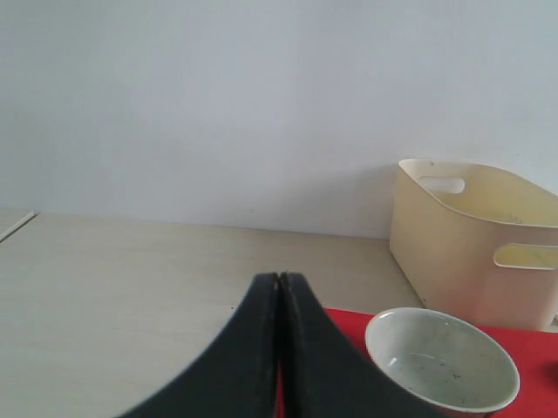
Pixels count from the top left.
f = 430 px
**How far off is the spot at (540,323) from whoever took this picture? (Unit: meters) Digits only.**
0.511

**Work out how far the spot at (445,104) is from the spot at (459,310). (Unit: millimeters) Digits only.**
304

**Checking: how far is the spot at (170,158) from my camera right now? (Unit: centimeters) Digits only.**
67.6

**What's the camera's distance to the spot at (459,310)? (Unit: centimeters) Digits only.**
50.4

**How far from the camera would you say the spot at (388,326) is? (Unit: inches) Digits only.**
16.4

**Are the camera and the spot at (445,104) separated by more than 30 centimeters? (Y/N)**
Y

